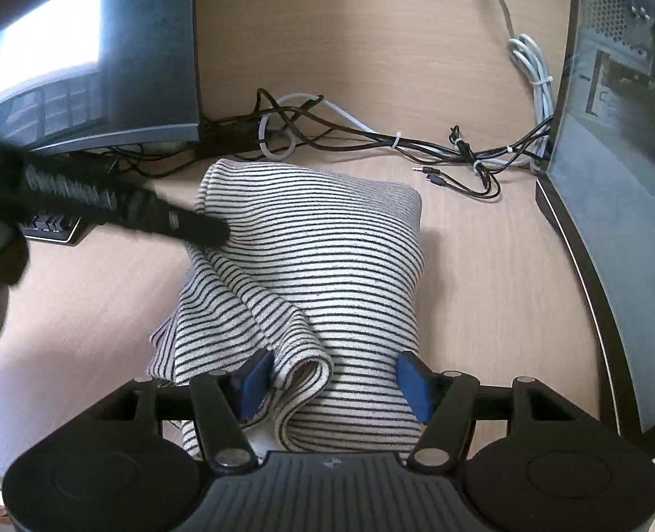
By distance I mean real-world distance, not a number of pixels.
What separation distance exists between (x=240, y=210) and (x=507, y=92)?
0.391 metres

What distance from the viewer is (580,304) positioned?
0.784 feet

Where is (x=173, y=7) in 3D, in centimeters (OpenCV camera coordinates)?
(-13.4, -22.4, 20.6)

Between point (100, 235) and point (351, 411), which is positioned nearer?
point (351, 411)

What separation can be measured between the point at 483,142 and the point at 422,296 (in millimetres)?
298

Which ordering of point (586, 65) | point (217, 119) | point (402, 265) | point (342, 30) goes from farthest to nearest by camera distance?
point (217, 119) → point (342, 30) → point (586, 65) → point (402, 265)

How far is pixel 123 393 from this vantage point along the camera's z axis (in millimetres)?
73

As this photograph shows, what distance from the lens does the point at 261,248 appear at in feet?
0.591

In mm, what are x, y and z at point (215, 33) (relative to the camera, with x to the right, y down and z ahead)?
(-166, -344, 394)

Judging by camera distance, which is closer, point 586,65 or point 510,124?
point 586,65

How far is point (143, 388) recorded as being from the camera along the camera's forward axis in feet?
0.254

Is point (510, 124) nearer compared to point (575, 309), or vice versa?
point (575, 309)

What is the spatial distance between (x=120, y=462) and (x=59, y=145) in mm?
453

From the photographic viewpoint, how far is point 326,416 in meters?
0.122

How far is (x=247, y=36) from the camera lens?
393 mm

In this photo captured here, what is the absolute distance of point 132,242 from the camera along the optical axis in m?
0.315

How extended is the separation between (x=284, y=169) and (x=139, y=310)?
0.529 feet

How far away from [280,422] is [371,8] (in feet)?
1.492

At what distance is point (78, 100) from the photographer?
0.903ft

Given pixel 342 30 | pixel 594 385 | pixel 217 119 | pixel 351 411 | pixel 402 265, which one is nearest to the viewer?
pixel 351 411

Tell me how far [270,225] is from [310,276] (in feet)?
0.162

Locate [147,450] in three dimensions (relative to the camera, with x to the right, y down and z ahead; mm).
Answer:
(-35, 35, 52)

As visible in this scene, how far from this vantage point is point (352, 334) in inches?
5.35
